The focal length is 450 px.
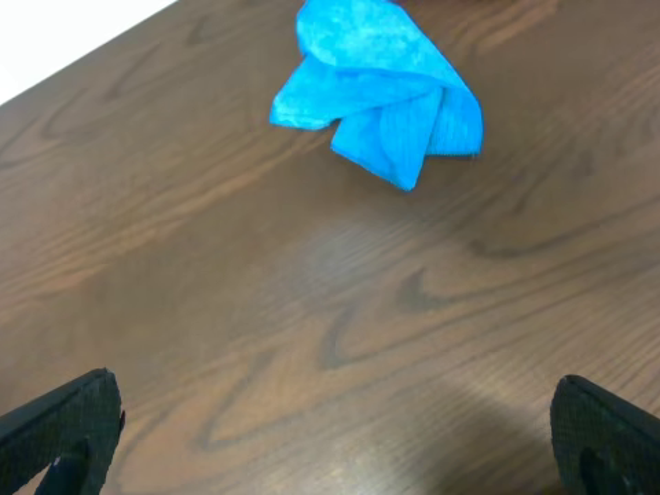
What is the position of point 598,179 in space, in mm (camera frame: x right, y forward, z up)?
(245, 403, 62)

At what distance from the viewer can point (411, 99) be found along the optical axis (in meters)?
0.452

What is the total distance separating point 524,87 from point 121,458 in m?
0.538

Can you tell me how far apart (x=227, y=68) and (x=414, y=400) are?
44.9 centimetres

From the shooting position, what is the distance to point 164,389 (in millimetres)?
433

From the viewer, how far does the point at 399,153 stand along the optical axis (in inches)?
17.19

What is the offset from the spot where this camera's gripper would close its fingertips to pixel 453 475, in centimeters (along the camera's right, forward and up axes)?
(9.7, 25.6, -14.5)

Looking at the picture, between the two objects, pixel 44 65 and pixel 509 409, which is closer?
pixel 509 409

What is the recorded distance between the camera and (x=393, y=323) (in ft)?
1.318

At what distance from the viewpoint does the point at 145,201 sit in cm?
51.9

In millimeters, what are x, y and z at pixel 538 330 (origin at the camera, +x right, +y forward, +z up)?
(174, 372, -70)

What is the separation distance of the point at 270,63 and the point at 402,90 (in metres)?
0.185

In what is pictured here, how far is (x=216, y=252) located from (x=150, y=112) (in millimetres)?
229

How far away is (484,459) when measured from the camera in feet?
1.145

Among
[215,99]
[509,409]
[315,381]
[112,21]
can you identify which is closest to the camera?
[509,409]

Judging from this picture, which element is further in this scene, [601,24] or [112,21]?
[112,21]

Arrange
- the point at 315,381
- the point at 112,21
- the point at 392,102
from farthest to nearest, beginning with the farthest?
the point at 112,21 → the point at 392,102 → the point at 315,381

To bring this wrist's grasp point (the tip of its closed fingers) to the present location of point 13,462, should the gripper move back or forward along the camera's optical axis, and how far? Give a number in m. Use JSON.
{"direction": "back", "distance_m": 0.030}

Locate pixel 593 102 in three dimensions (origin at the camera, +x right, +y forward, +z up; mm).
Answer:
(256, 430, 141)

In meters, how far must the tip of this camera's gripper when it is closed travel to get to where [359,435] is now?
0.309

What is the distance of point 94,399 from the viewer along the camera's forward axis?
86 millimetres

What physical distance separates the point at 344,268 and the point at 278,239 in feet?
0.256

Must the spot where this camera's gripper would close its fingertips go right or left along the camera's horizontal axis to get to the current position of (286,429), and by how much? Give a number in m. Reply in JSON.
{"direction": "left", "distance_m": 0.038}

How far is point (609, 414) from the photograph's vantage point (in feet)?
0.249

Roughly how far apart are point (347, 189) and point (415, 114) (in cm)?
10.1

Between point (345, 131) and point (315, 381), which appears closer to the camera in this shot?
point (315, 381)

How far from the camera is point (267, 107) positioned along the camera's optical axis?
1.719ft
